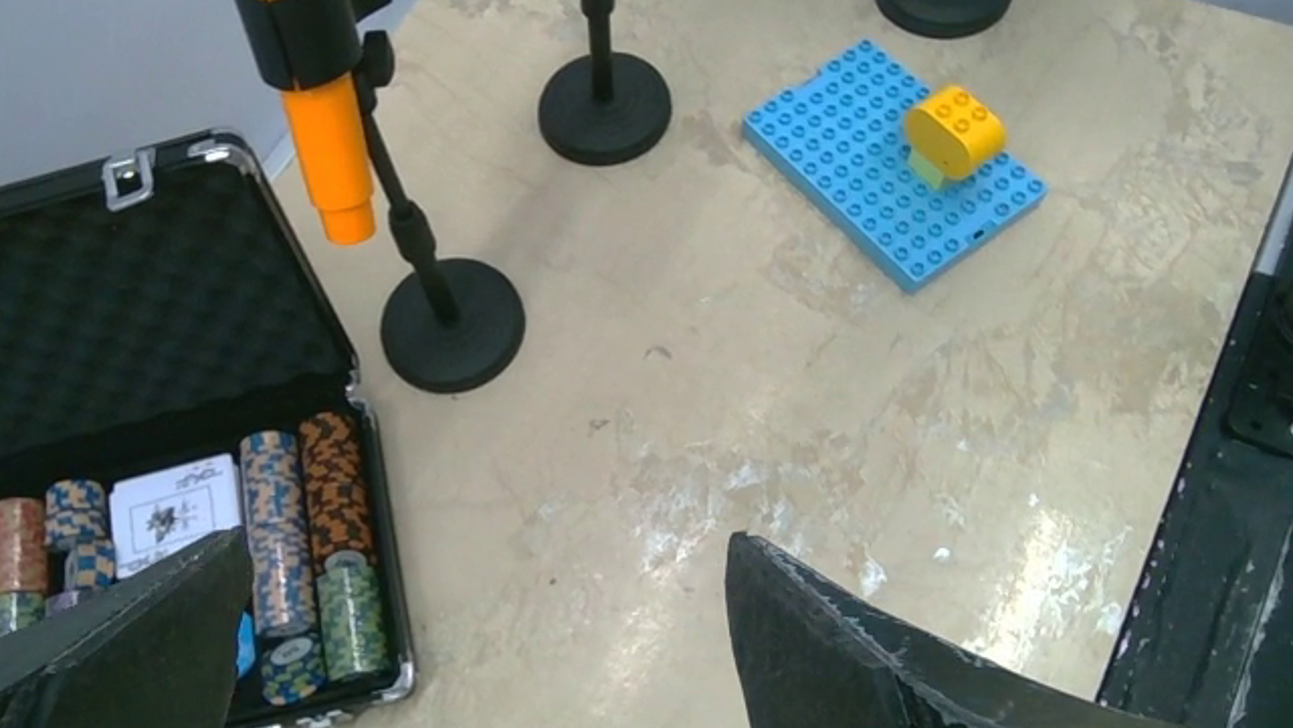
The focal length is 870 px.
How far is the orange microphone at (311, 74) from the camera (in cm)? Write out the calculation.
Real size ≈ 3.6 cm
Opposite edges: (275, 86), (356, 61)
Size in the image = √((356 - 275)² + (86 - 61)²) = 85 px
Distance from the camera = focal length × real size / size in the image = 870 × 3.6 / 85 = 36.8 cm
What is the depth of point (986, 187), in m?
0.631
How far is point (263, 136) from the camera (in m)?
0.762
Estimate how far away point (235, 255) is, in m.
0.518
